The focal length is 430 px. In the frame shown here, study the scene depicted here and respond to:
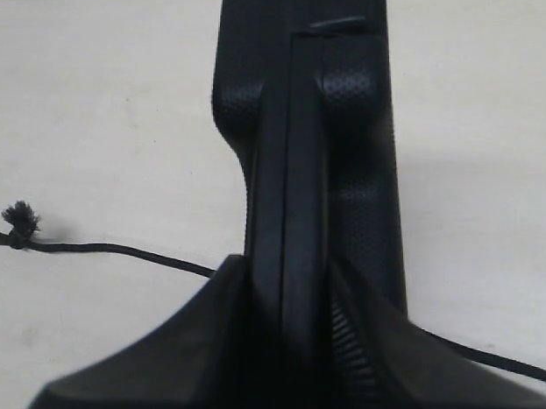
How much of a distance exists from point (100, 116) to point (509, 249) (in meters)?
0.38

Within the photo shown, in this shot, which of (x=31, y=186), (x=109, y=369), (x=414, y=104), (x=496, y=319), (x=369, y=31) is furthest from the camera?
(x=31, y=186)

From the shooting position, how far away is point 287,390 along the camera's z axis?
98 mm

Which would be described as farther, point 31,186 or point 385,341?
point 31,186

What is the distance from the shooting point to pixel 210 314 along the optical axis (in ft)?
0.27

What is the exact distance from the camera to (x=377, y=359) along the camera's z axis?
0.07 meters

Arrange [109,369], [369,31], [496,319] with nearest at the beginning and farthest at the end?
[109,369] → [369,31] → [496,319]

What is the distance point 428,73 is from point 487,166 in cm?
9.0

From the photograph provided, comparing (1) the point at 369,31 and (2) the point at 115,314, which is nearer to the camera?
(1) the point at 369,31

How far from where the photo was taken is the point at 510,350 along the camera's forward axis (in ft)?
0.91

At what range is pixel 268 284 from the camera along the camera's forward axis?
105 mm

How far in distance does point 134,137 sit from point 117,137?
19 millimetres

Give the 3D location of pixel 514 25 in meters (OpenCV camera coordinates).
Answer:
(0.187, -0.139, 0.331)

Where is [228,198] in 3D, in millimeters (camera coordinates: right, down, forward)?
(-38, -5, 370)

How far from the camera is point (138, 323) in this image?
1.191ft

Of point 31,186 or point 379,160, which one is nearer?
point 379,160

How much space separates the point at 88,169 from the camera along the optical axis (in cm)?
42.3

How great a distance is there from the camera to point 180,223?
37.8 centimetres

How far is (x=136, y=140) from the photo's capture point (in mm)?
416

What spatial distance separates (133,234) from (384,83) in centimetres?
31.5

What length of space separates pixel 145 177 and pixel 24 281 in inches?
5.81

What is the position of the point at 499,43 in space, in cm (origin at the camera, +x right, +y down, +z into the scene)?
(17.6, -12.5, 33.2)

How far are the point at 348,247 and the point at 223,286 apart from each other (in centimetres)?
5.5
